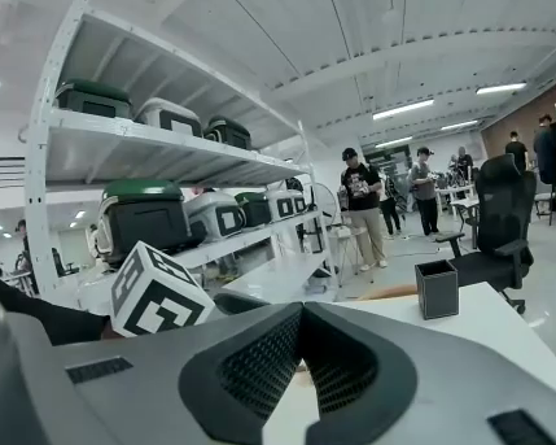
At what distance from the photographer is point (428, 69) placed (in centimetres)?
190.9

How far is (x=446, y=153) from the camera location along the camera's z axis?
3571mm

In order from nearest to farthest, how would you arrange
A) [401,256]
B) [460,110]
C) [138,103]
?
[138,103]
[401,256]
[460,110]

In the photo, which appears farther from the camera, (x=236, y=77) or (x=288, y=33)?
(x=236, y=77)

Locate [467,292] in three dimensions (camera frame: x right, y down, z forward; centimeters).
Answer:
(50.2, 20.7, 37.5)

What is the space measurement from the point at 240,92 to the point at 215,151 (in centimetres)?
48.1

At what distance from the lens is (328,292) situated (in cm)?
180.7

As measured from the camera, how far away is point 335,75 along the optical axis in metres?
2.005

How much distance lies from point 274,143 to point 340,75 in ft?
4.288

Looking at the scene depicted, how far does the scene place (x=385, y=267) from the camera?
229.7 cm

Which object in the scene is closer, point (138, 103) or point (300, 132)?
point (138, 103)

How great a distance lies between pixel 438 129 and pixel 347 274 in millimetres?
4230

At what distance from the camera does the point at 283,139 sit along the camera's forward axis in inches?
74.24

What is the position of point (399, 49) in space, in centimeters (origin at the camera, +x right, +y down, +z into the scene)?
(140.5, -207.9, 154.6)

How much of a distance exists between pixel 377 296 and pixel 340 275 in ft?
6.176

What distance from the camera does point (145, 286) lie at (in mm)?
152

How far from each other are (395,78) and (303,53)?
163.3 cm

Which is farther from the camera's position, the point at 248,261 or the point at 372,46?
the point at 248,261

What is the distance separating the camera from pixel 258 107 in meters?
1.181

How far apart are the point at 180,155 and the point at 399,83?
3.478 metres

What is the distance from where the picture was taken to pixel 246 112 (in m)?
1.230

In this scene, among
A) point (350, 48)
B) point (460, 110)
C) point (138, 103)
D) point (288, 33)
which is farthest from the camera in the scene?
point (460, 110)

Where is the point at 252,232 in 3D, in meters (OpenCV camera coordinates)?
(-0.122, 0.049, 0.924)
